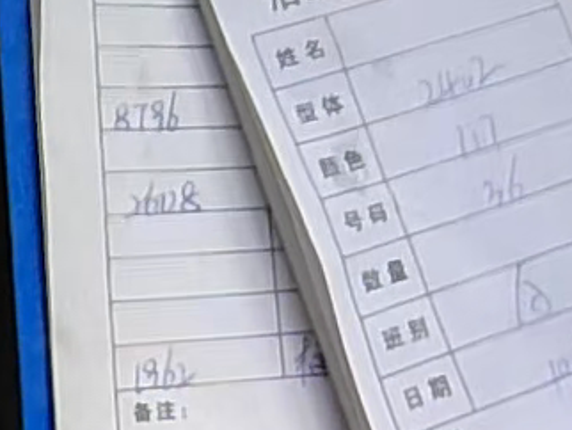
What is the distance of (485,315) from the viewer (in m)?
0.23

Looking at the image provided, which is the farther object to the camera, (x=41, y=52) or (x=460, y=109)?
(x=460, y=109)

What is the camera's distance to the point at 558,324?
0.23 m

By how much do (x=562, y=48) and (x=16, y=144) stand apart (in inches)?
4.96

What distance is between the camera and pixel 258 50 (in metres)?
0.22

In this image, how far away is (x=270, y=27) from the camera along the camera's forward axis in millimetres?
222

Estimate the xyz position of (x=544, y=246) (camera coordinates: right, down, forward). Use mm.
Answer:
(56, 7, 233)

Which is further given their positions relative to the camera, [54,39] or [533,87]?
[533,87]

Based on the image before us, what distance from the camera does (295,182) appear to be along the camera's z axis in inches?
8.42

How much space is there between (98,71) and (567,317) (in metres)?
0.11

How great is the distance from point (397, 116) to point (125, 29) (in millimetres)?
63

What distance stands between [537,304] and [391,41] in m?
0.07

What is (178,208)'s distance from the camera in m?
0.22

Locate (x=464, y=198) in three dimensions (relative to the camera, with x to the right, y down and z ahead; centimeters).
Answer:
(3.9, -0.4, 23.1)

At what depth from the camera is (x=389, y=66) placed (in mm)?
229

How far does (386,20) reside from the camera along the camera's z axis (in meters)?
0.23

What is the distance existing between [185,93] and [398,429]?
84 mm

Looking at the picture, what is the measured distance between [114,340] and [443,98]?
0.298ft

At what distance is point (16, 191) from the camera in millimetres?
209

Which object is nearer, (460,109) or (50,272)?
(50,272)

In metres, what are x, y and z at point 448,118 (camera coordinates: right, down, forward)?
(0.036, -0.022, 0.233)
